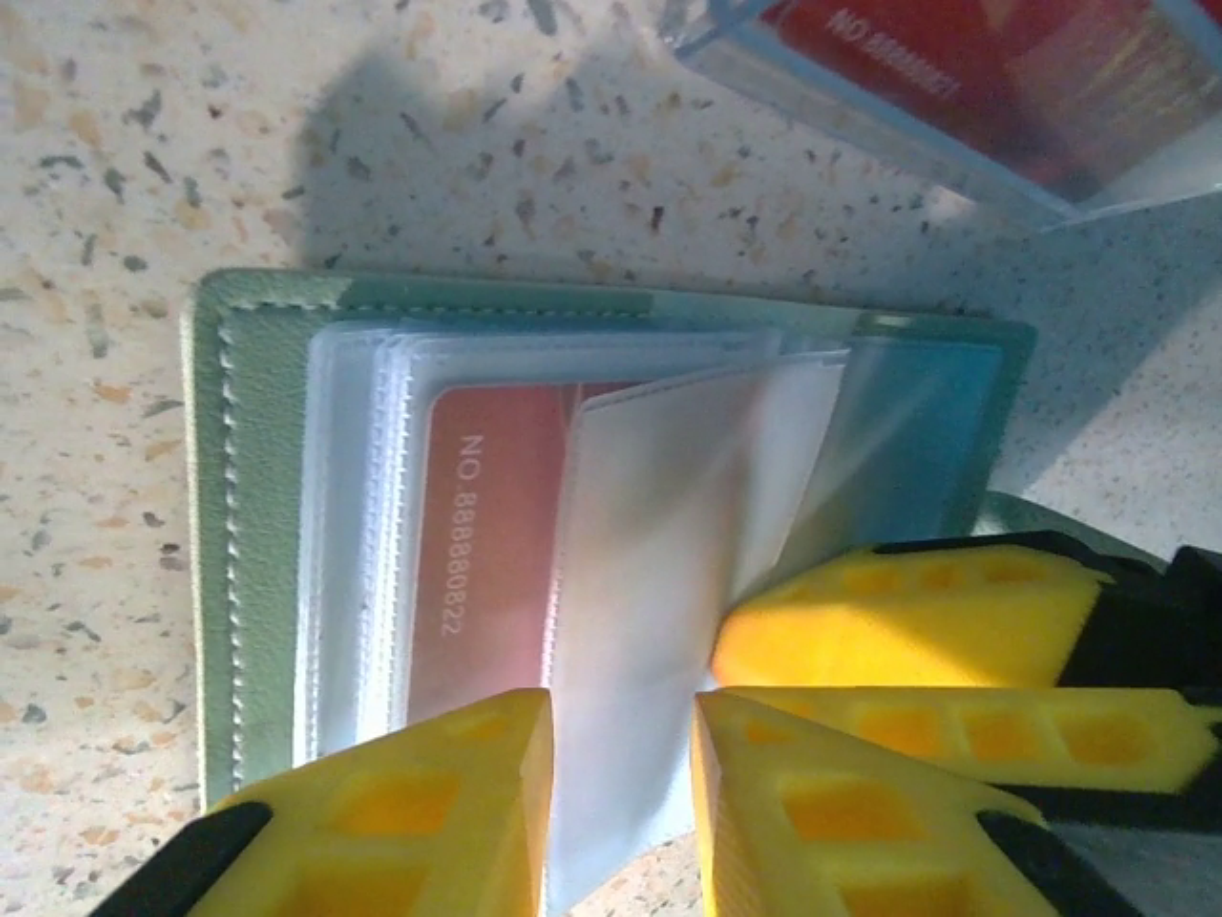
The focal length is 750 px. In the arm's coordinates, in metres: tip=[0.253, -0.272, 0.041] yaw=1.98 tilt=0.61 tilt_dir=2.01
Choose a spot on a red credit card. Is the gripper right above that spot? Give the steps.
Red credit card: at (499, 438)
Going straight down, the gripper lands at: (549, 652)
Error right in the picture ≈ -0.004 m
Error up in the picture ≈ 0.033 m
Picture right, in the arm's axes = (cos(yaw), sin(yaw)) = (cos(1.98), sin(1.98)) = (-0.398, 0.917)
Picture up, in the arm's axes = (-sin(yaw), cos(yaw)) = (-0.917, -0.398)
Move = error right × picture right + error up × picture up = -0.004 × (-0.398, 0.917) + 0.033 × (-0.917, -0.398) = (-0.029, -0.017) m
Target = tip + move = (0.253, -0.272) + (-0.029, -0.017) = (0.224, -0.289) m
Distance to move = √((-0.029)² + (-0.017)²) = 0.034 m
Lined up (within 0.02 m)? 0.034 ≥ 0.02, so no
